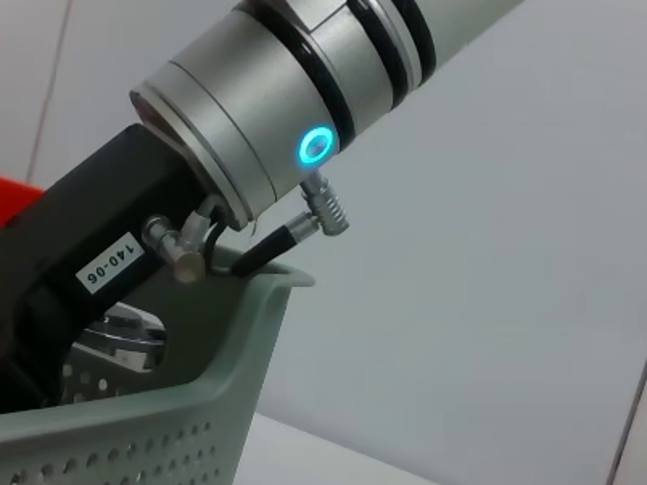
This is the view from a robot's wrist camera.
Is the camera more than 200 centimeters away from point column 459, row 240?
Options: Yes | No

No

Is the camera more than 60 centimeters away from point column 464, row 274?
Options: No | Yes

Yes

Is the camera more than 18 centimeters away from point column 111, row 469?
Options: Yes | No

Yes

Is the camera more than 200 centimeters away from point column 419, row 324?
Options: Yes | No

No

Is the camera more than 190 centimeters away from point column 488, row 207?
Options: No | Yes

No

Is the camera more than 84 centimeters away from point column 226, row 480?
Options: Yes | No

No

